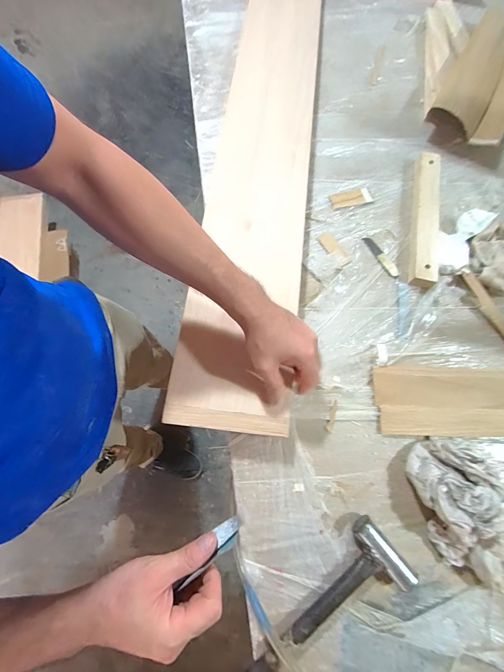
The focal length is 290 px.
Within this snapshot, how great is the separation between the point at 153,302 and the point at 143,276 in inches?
5.51

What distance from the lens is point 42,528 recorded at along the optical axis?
1017 mm

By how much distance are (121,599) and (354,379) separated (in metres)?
0.38

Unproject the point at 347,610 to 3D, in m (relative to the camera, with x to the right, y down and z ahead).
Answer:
(0.122, 0.352, 0.377)

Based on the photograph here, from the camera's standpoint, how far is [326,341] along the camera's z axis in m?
0.48

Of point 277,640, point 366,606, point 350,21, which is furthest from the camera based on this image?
point 350,21

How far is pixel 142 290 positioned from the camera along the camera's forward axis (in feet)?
4.54

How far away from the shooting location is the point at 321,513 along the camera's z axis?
408 mm

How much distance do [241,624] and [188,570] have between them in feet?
3.42

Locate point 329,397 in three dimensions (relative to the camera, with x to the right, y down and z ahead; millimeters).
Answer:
(119, 95, 452)

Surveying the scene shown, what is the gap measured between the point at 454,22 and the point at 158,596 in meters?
1.30

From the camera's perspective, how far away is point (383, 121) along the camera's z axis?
62.0cm

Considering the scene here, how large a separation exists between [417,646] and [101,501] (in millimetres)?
1089

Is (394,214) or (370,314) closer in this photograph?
(370,314)

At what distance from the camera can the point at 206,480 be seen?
113.4cm

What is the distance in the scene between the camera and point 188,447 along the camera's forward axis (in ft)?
3.81

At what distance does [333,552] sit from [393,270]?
0.45 m

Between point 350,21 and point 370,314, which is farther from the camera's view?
point 350,21

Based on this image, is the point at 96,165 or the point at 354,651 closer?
the point at 96,165

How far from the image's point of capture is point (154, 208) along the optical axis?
0.31 meters

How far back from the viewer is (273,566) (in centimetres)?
38.8

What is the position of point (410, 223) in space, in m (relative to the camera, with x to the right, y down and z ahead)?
(0.290, -0.205, 0.536)

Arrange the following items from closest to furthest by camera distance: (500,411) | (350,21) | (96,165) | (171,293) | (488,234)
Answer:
(96,165) < (500,411) < (488,234) < (350,21) < (171,293)
